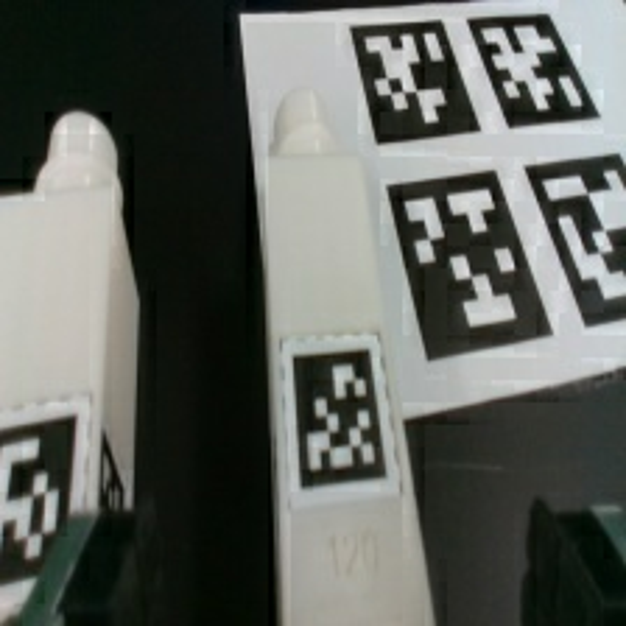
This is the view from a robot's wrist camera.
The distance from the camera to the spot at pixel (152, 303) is 15 cm.
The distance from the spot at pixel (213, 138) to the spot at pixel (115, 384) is 8 cm.
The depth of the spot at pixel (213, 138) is 18 cm.
